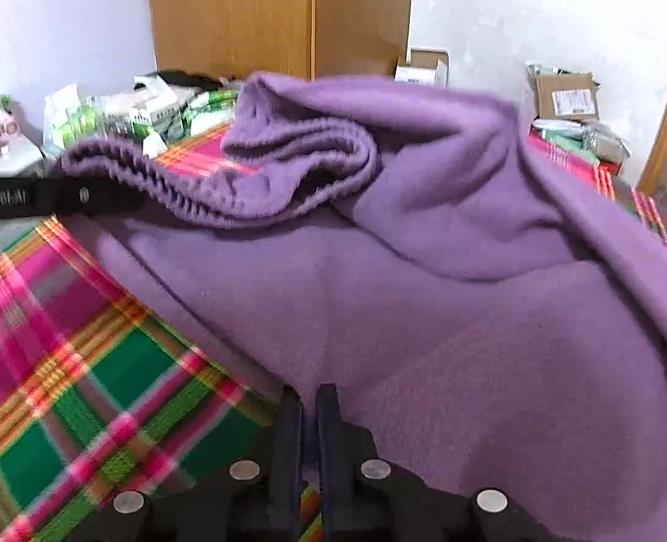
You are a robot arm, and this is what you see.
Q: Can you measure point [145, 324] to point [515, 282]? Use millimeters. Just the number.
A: 195
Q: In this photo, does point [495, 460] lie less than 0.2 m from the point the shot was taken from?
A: Yep
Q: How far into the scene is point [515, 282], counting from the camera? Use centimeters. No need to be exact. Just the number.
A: 17
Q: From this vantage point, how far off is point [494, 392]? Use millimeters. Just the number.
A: 127
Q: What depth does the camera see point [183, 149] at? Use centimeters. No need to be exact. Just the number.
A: 35
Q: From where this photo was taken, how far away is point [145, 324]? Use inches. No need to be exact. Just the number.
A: 7
